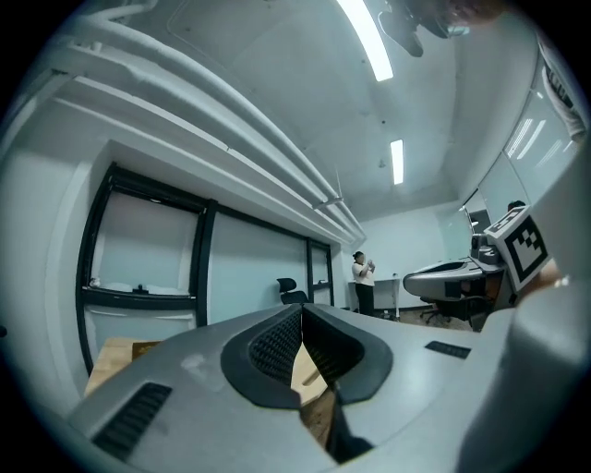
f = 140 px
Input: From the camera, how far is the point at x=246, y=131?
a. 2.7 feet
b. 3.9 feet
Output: a
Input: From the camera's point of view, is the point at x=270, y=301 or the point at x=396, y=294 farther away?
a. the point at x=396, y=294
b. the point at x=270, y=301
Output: a
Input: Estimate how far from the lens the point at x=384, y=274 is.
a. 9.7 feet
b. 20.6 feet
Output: a
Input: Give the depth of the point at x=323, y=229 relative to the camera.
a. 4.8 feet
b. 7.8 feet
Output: b
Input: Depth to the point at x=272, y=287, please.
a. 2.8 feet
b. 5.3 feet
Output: b
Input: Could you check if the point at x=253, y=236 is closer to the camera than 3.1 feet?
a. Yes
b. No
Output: b
